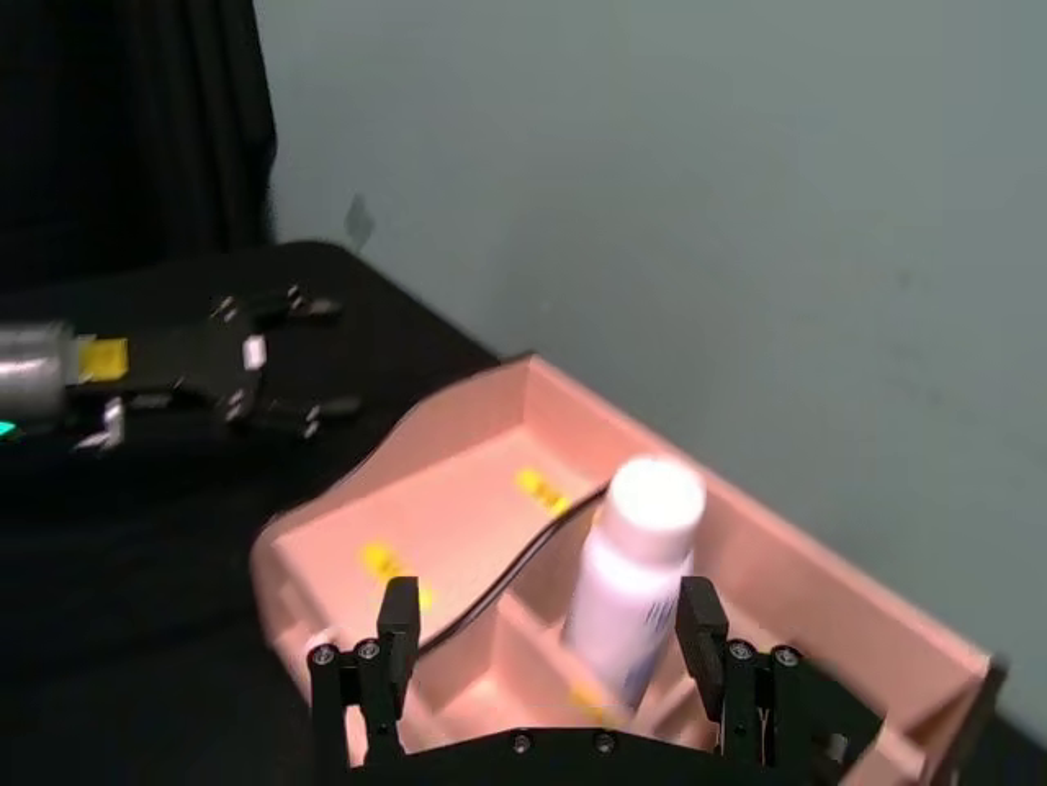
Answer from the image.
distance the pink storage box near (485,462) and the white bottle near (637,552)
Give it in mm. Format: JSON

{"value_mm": 180}

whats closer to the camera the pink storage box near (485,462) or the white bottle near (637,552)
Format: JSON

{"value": "white bottle"}

